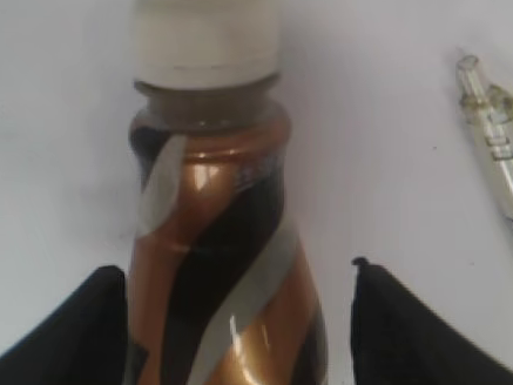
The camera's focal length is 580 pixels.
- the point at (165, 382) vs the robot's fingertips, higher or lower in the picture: lower
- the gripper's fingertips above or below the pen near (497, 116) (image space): below
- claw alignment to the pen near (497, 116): 69 mm to the right / 27 mm up
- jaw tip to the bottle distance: 18 mm
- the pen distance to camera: 157 mm
